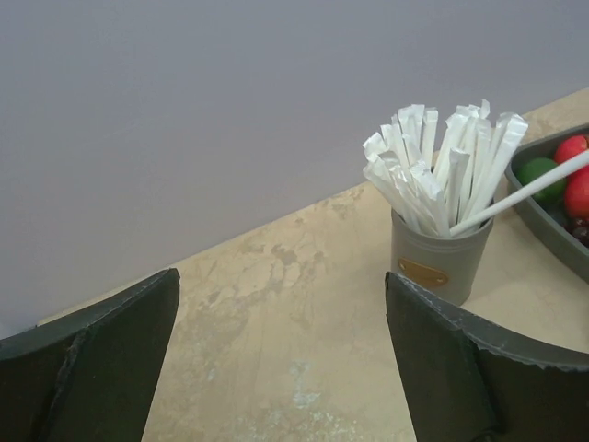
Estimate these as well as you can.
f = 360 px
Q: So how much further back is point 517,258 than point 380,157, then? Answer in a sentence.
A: The camera's distance to point 517,258 is greater than its distance to point 380,157 by 15.9 centimeters.
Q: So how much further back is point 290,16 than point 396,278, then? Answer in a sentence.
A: The camera's distance to point 290,16 is greater than its distance to point 396,278 by 27.3 centimeters.
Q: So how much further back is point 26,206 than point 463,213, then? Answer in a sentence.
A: The camera's distance to point 26,206 is greater than its distance to point 463,213 by 7.3 centimeters.
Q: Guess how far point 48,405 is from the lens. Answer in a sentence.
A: Point 48,405 is at a depth of 7.0 centimeters.
